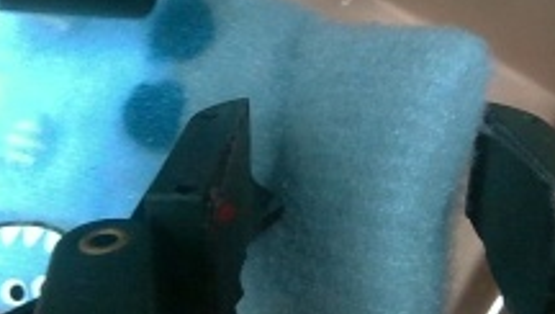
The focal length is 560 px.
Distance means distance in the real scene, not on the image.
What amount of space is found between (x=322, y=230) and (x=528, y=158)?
1.51 inches

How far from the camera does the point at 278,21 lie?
0.349 ft

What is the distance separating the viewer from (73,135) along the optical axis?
11.0 centimetres

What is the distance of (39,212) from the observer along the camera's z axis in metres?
0.113

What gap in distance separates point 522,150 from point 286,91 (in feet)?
0.140

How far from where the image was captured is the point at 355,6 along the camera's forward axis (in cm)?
17.4

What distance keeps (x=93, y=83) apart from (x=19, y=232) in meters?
0.034

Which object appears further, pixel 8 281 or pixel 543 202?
pixel 8 281

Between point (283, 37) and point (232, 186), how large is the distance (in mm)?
37

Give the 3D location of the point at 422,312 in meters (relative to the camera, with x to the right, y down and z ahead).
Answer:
(0.025, 0.027, 0.096)

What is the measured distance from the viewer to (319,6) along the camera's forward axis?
17.7 centimetres

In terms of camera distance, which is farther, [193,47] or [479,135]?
[193,47]

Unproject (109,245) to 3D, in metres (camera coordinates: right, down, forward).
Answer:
(-0.020, 0.011, 0.069)

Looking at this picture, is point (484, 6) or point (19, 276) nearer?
point (19, 276)

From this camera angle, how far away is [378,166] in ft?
0.303

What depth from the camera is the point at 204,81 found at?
10.6cm

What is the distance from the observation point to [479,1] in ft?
0.467
